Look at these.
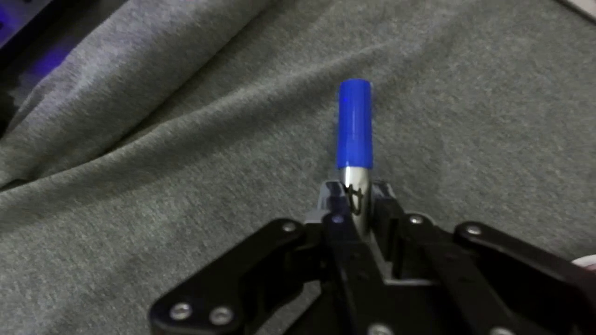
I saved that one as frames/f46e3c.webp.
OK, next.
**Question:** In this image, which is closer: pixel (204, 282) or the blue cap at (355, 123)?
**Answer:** pixel (204, 282)

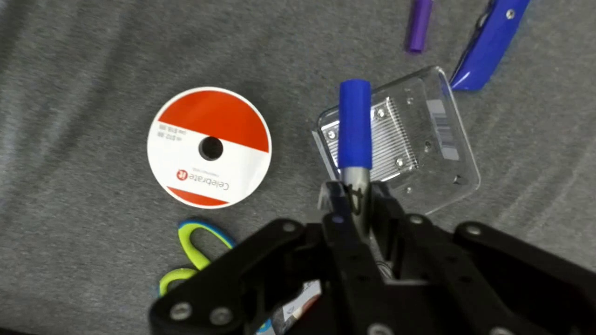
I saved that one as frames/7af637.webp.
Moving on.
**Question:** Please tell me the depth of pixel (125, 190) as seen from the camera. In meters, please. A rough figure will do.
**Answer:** 0.30 metres

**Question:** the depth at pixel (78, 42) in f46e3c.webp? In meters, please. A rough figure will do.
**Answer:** 0.22 metres

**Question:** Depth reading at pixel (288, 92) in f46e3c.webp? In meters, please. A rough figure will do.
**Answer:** 0.20 metres

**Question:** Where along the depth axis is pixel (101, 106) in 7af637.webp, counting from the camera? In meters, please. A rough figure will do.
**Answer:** 0.29 metres

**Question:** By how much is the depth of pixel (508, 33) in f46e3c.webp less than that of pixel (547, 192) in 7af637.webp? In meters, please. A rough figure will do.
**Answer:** 0.13 metres

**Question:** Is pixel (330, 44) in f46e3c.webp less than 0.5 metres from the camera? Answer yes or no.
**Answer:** yes

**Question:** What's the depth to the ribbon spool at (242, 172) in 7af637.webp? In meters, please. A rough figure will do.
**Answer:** 0.28 metres

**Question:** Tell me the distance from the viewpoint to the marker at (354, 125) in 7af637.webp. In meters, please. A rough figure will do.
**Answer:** 0.17 metres

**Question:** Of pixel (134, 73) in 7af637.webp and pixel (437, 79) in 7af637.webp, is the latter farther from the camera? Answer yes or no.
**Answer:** no

